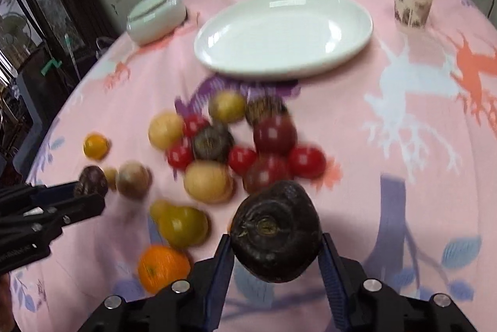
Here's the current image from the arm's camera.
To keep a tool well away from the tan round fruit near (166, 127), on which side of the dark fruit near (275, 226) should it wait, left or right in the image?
right

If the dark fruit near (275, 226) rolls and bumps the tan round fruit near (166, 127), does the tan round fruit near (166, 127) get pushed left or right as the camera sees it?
left

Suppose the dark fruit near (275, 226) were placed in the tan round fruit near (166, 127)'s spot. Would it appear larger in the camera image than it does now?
no

